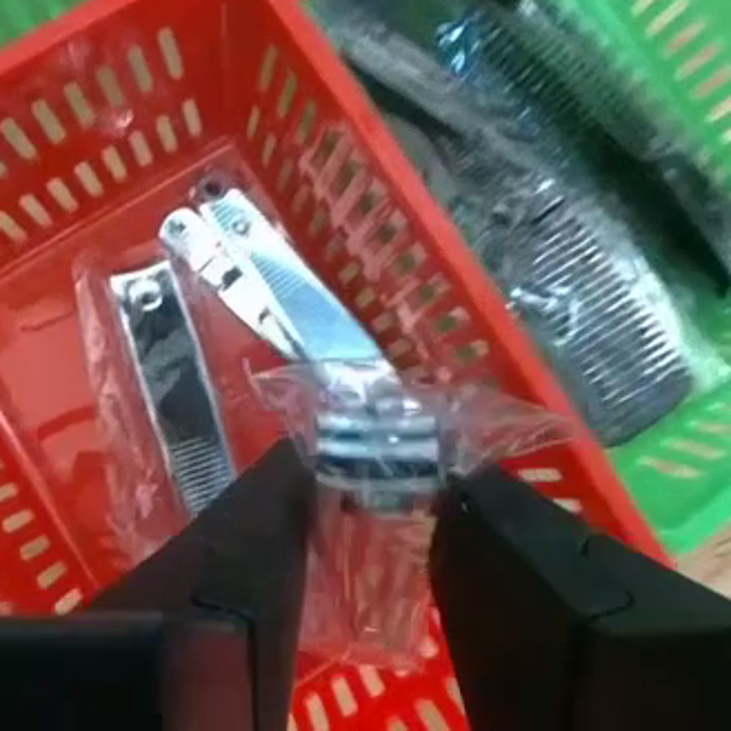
Input: In Hebrew reading order, which of the combs @ x=569, y=285 or the clippers @ x=301, y=307 would be read last?
Output: the clippers
Input: Someone directly in front of the camera, looking back at it, wants to face the combs @ x=569, y=285. Should they turn left or right?
Output: left
